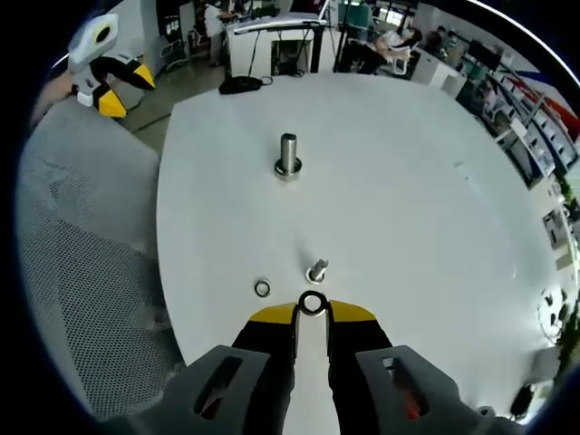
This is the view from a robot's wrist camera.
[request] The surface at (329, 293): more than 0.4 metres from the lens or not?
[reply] No
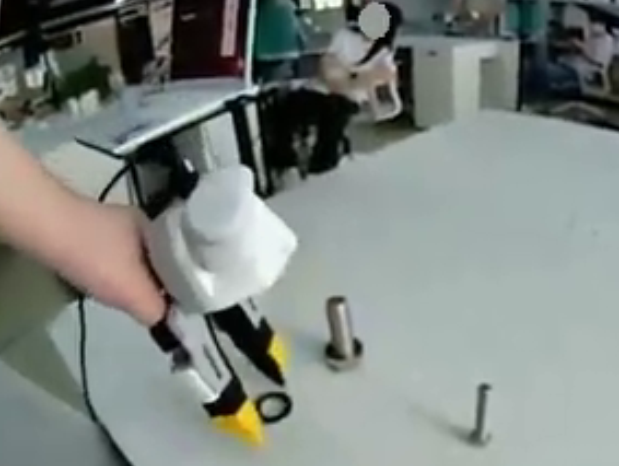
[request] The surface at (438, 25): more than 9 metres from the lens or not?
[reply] No
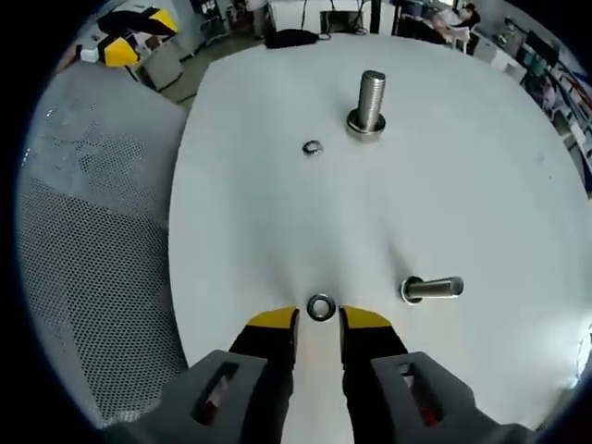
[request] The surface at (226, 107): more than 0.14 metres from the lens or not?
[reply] Yes
